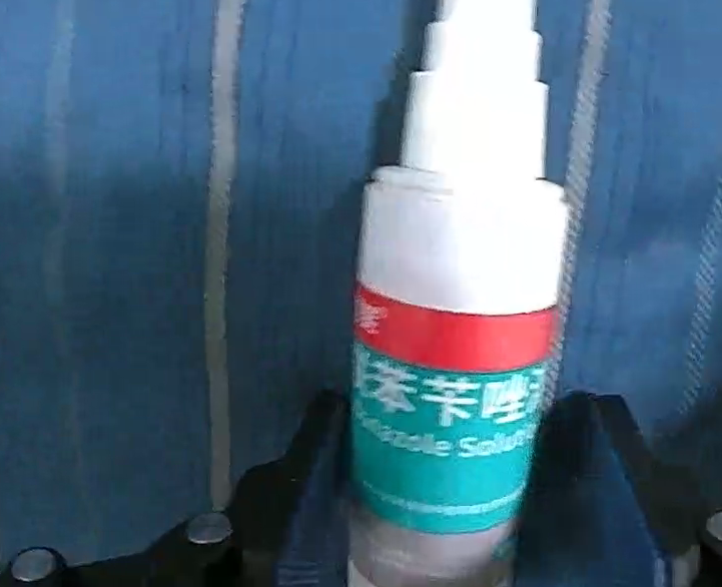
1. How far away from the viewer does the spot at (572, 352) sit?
roughly 10.9 cm
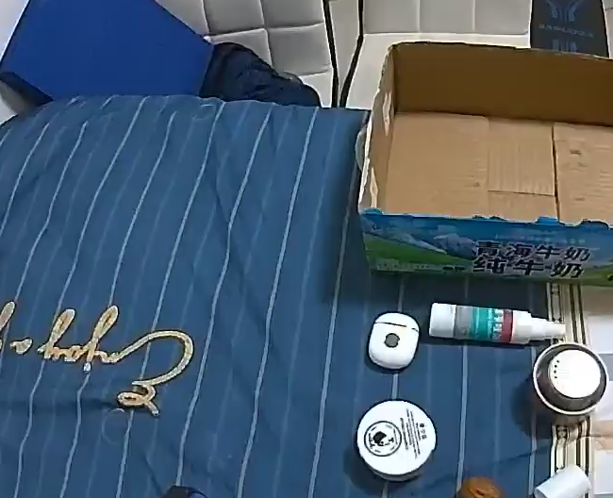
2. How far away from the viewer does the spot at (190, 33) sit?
roughly 110.0 cm
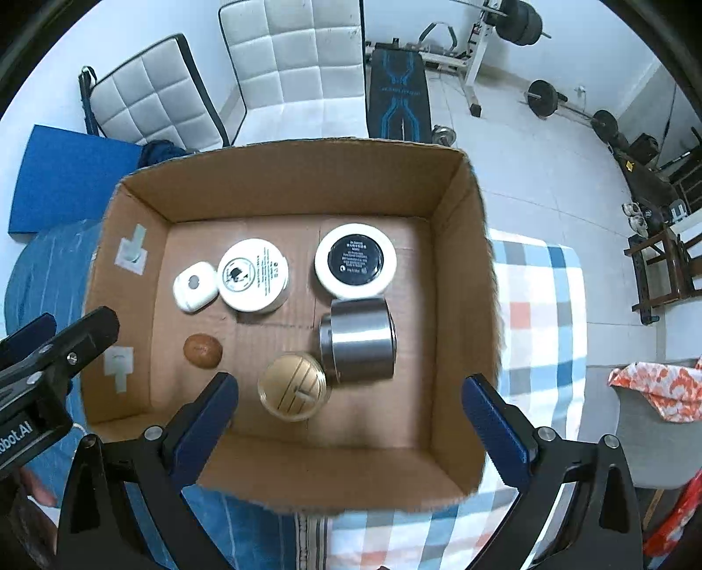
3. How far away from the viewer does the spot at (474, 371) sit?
roughly 16.3 cm
